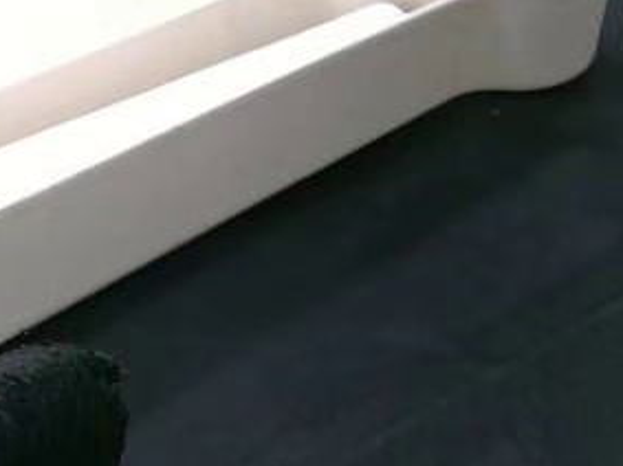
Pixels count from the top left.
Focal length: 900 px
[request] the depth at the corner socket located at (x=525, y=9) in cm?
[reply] approx. 26.2 cm
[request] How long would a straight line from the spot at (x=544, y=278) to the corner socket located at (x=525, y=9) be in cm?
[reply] approx. 8.4 cm
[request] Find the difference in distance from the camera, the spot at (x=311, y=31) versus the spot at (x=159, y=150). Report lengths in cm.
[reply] approx. 4.0 cm
